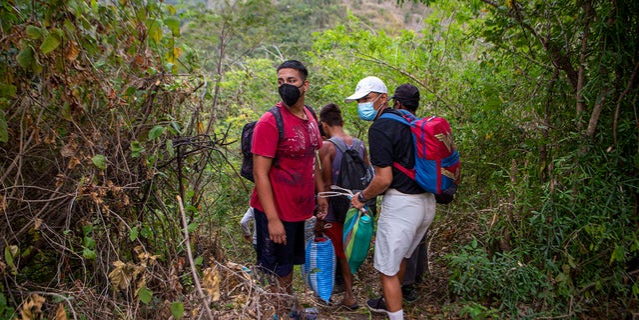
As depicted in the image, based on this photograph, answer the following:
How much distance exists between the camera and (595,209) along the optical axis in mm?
3121

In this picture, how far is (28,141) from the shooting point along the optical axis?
233 cm

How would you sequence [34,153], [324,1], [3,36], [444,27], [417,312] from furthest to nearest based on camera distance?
[324,1] → [444,27] → [417,312] → [34,153] → [3,36]

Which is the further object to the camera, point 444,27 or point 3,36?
point 444,27

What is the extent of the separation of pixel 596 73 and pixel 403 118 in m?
1.34

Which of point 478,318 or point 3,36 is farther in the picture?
point 478,318

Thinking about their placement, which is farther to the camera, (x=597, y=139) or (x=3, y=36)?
(x=597, y=139)

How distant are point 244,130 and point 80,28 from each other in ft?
4.13

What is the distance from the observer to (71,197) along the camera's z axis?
8.11 ft

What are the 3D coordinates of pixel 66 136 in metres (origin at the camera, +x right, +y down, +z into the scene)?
(-1.39, -0.13, 2.55)

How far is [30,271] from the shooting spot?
104 inches

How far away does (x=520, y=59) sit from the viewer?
431 cm

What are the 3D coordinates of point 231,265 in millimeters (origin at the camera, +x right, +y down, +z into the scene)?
(-474, 565, 2494)

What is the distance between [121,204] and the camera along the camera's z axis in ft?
8.35

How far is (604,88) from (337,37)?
148 inches

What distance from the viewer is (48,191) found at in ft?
8.18

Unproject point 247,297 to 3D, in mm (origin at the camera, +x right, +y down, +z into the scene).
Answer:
(-366, 695, 2355)

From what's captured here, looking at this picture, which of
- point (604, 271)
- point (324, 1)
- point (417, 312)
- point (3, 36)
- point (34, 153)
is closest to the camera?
point (3, 36)

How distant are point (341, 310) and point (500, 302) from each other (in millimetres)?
1305

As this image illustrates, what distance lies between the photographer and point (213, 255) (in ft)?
9.41

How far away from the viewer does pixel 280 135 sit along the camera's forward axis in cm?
308

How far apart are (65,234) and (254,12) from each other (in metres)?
14.0

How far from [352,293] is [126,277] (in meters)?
2.59
